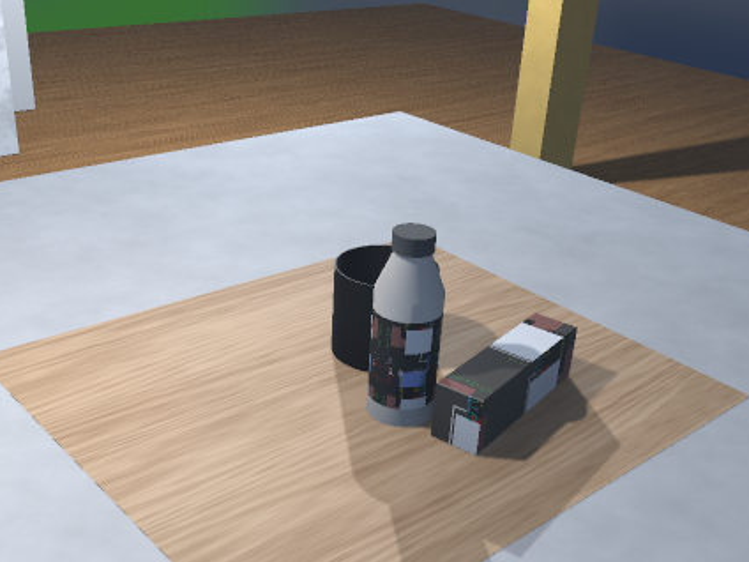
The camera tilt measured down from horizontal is 25°.
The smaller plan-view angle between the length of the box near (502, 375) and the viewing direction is 35°.
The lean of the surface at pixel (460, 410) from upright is 0°.
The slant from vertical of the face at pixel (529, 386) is 0°.
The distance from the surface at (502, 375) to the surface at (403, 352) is 0.074 m.
